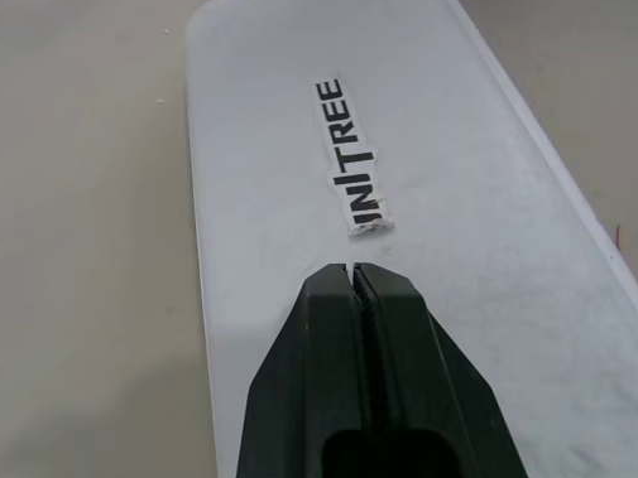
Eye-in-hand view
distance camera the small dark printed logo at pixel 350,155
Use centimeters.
11.9 centimeters

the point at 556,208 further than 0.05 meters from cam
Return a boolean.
true

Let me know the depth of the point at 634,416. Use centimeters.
7.7 centimeters

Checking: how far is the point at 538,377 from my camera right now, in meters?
0.084 meters

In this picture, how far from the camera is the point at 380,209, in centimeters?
10.9 centimeters

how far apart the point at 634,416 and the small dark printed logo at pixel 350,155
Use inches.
3.0 inches

